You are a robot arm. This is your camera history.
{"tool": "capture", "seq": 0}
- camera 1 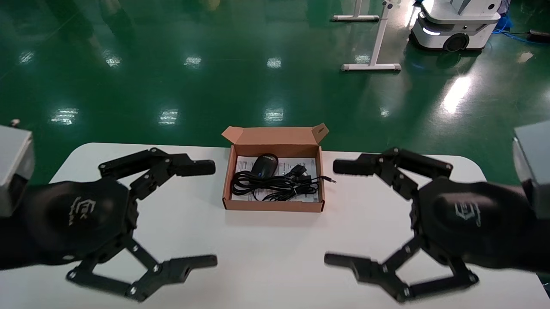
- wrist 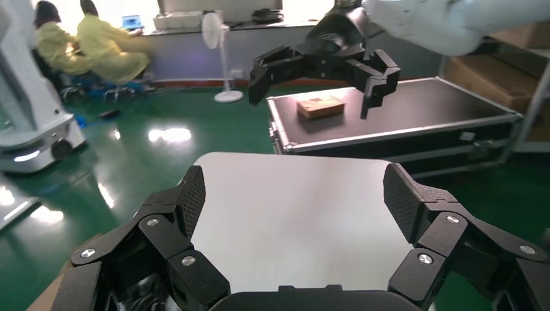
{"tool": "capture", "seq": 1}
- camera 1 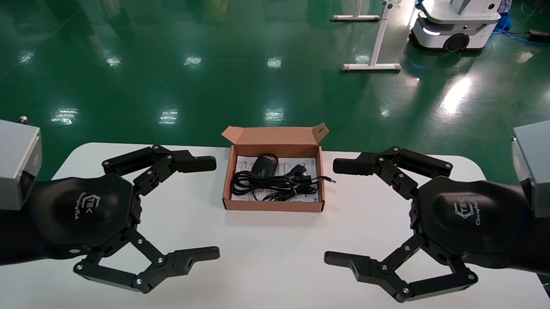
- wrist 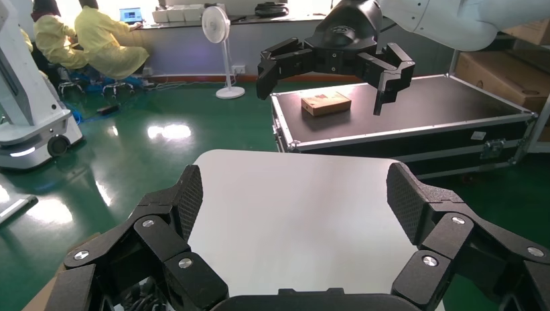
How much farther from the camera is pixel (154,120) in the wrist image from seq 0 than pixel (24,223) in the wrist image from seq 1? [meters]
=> 1.21
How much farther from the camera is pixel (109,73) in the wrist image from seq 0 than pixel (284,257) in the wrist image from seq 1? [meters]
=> 2.75
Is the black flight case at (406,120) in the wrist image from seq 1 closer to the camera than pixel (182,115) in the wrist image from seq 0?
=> Yes.
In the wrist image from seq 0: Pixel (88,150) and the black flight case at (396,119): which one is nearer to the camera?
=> black flight case at (396,119)
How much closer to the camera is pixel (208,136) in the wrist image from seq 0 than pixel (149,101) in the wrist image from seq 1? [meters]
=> 0.62
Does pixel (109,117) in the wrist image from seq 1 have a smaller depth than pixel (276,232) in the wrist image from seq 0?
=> No.
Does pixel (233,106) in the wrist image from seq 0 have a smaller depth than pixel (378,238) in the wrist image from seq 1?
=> No.
